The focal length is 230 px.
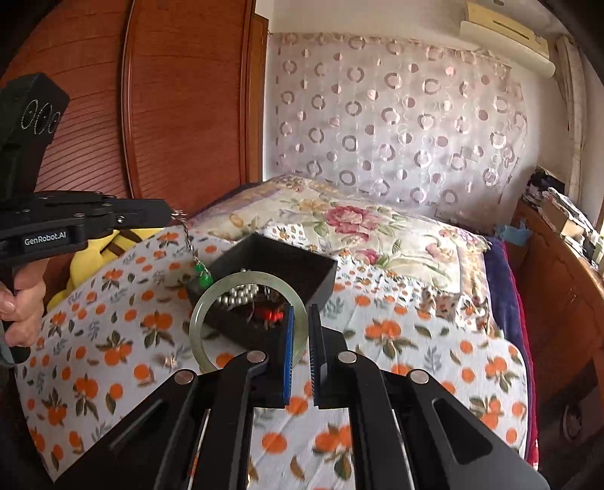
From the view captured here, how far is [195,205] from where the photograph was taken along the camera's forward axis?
1.081 m

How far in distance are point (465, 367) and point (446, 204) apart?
1.914 metres

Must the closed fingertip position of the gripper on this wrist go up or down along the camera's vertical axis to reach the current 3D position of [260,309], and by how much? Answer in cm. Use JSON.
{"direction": "down", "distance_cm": 2.7}

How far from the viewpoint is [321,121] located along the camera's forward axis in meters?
1.850

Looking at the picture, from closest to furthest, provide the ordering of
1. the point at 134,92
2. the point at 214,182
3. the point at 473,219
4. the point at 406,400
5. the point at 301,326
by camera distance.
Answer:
1. the point at 406,400
2. the point at 301,326
3. the point at 134,92
4. the point at 214,182
5. the point at 473,219

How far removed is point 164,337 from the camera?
0.229 meters

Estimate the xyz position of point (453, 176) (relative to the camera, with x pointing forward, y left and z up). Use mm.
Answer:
(1548, -1269, 647)

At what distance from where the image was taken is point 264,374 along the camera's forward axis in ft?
0.242

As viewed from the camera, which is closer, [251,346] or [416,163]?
[251,346]

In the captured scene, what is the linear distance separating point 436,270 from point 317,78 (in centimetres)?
187.0

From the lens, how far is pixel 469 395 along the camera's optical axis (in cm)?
16.9

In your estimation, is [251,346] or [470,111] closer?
[251,346]

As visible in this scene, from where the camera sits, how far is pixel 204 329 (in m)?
0.247

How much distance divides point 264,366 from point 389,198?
210.1cm

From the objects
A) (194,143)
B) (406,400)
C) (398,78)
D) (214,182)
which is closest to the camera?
(406,400)

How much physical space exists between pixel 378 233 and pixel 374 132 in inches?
46.93

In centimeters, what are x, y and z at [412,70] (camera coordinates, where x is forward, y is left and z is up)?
(125.6, -89.0, 147.0)

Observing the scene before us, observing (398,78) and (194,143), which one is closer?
(194,143)

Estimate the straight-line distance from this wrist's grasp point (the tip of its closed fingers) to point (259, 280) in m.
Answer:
0.035

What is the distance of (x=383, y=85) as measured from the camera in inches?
56.79

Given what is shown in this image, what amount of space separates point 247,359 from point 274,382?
1.3 centimetres

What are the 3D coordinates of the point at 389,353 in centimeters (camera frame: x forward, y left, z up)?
(22.9, -9.8, -11.1)

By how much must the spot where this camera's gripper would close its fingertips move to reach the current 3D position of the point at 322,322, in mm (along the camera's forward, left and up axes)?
(139, -25, -44)

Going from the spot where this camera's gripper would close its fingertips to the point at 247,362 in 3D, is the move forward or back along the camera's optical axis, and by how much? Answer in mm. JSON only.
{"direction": "back", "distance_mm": 55}

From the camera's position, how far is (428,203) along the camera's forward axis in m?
1.781

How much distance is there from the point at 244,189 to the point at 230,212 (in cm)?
40.2

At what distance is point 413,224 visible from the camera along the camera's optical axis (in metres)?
1.094
